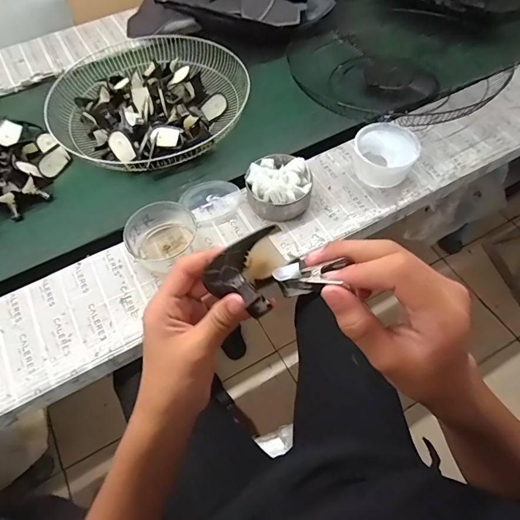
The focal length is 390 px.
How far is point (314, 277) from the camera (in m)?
0.240
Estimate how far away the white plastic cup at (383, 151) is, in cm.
72.9
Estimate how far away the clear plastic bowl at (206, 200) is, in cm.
73.8
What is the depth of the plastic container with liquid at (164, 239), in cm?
65.3
